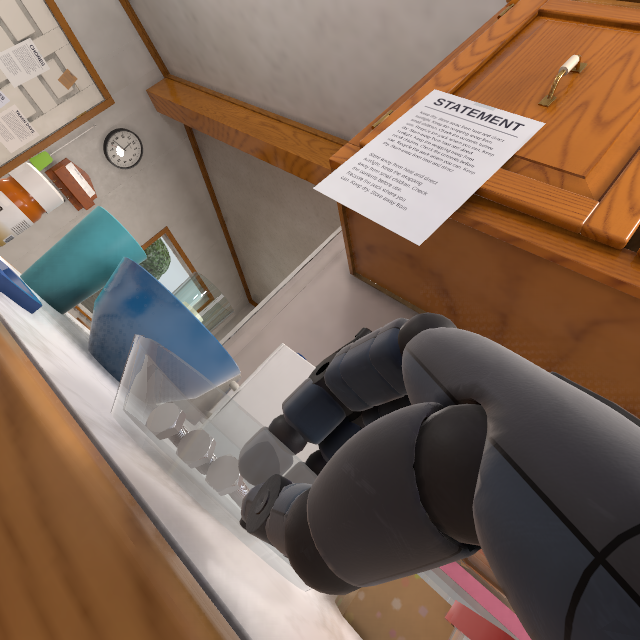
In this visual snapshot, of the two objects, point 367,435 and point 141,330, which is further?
point 141,330

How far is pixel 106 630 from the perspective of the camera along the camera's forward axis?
105 millimetres

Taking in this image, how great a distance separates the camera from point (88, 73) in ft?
10.412

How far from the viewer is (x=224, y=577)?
0.462 feet

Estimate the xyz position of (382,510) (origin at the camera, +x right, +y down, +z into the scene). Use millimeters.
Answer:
(11, 33, 72)

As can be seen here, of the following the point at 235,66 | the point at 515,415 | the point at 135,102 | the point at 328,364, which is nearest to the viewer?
the point at 515,415

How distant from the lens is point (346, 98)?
2344 millimetres

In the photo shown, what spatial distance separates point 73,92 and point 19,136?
20.32 inches

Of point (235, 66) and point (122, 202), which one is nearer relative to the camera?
point (235, 66)

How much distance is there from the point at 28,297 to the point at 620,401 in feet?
2.520

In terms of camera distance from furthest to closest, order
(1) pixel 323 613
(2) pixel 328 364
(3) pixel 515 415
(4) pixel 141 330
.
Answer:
(4) pixel 141 330 → (1) pixel 323 613 → (2) pixel 328 364 → (3) pixel 515 415

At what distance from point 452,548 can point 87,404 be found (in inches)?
6.89

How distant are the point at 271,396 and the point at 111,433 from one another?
315mm

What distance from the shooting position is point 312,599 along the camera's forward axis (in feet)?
0.759

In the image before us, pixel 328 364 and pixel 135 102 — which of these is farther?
pixel 135 102

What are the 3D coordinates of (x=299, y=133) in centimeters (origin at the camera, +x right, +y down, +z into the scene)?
(-13.6, -123.8, 279.0)

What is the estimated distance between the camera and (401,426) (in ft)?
0.247

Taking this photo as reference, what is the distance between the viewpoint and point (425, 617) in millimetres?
250

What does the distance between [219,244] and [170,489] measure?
503.6 centimetres

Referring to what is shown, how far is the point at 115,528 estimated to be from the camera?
0.388 feet

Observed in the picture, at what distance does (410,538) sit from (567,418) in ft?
0.105

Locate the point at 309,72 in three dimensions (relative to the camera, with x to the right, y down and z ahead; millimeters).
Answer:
(-60, -1403, 2382)

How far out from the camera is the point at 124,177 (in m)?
3.754
